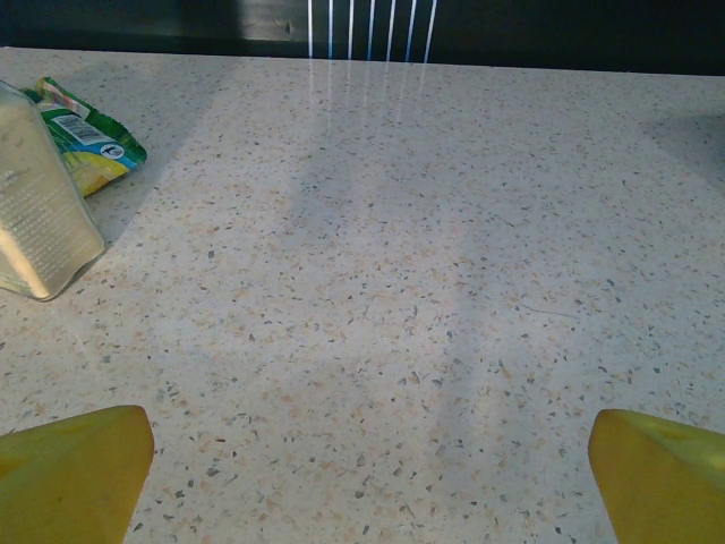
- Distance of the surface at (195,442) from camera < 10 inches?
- yes
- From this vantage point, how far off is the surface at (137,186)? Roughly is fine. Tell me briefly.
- The depth is 10 inches.
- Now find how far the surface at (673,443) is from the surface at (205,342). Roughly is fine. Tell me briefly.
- 7 inches or so.
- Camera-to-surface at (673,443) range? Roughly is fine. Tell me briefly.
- Around 3 inches.
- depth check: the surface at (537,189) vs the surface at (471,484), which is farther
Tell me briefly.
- The surface at (537,189) is farther.
